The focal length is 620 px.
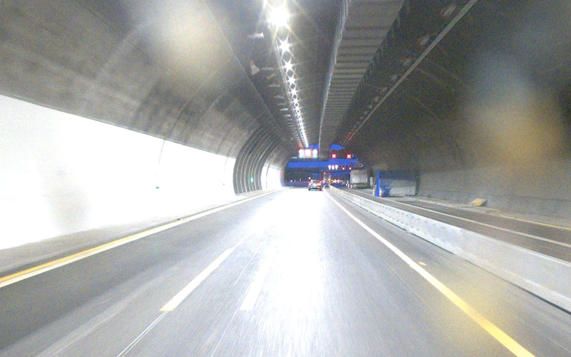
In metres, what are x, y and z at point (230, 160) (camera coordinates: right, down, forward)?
(-4.28, -1.37, 48.77)

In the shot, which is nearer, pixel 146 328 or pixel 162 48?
pixel 146 328

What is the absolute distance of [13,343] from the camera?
5.87m

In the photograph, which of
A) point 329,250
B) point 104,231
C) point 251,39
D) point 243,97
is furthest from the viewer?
point 243,97

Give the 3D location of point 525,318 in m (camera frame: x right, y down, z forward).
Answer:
(2.70, 1.50, 6.79)

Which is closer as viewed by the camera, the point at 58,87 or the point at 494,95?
the point at 58,87

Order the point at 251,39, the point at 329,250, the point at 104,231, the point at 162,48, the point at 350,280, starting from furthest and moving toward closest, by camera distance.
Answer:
the point at 251,39 > the point at 162,48 > the point at 104,231 > the point at 329,250 > the point at 350,280

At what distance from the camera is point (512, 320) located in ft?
21.9

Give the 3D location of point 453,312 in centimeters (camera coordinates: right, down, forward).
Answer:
(200, 152, 722)

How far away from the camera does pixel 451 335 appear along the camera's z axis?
6.23 meters

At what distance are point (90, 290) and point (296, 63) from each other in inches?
1062

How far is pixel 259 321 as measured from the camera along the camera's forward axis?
6.74 meters

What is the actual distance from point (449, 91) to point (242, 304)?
1123 inches

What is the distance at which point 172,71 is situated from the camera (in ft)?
71.5

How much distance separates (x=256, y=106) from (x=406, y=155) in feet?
82.5

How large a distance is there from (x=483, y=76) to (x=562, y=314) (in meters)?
22.5

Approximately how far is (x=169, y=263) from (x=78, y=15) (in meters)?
5.75

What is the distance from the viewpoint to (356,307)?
7.45 m

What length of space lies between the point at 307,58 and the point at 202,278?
85.4 ft

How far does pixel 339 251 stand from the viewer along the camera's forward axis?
13093 mm

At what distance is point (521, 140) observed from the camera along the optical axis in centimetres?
2885

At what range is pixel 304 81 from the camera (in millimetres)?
41281

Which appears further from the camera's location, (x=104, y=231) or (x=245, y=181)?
(x=245, y=181)
